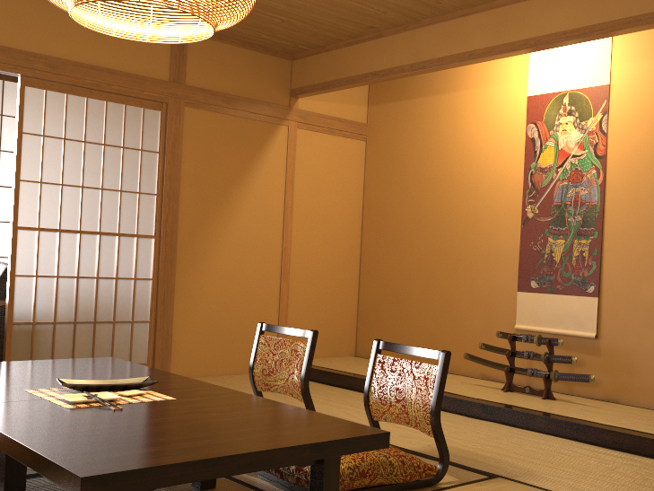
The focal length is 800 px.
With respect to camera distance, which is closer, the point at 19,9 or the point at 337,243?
the point at 19,9

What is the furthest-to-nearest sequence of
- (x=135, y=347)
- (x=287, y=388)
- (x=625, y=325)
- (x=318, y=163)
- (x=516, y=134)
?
(x=135, y=347) → (x=318, y=163) → (x=516, y=134) → (x=625, y=325) → (x=287, y=388)

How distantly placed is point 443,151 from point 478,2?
153 centimetres

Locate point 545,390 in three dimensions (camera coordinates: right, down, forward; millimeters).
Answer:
(1373, 906, 4912)

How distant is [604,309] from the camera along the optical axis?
4992mm

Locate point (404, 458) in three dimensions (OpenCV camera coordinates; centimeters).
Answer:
(30, 83, 310)

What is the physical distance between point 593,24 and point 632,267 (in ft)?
5.05

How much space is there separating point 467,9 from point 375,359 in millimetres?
2490

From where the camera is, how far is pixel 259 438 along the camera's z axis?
232 centimetres

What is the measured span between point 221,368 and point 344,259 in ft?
4.73

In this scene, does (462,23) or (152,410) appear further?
(462,23)

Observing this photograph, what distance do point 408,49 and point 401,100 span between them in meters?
1.22

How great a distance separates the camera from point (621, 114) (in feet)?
16.3

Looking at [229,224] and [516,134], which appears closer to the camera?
[516,134]

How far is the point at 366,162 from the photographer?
6817 millimetres

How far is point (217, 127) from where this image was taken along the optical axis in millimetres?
5899

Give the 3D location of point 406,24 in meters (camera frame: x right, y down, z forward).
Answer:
(0.54, -1.48, 5.34)

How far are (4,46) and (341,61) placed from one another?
7.39 ft

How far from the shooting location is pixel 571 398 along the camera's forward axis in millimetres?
4966

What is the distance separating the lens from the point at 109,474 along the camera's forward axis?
190 cm

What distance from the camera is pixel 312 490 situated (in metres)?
2.49

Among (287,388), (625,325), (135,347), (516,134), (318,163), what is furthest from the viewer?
(135,347)

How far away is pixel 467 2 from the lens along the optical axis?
15.8ft
